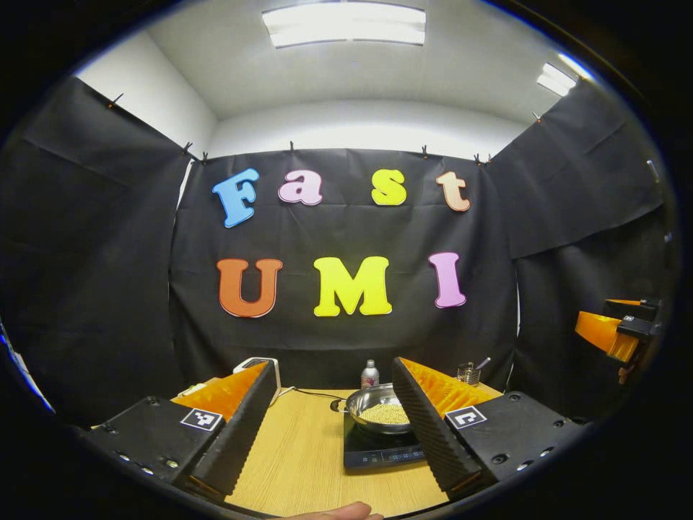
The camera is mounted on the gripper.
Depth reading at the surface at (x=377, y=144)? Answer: 50.9 inches, roughly.
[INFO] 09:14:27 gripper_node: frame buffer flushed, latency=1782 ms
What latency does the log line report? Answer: 1782 ms
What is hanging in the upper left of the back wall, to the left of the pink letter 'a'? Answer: It is a blue letter F.
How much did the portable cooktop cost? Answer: Can't tell from the photo.
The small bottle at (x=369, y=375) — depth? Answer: I'd say 25.3 inches.
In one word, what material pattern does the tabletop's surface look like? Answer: Wood
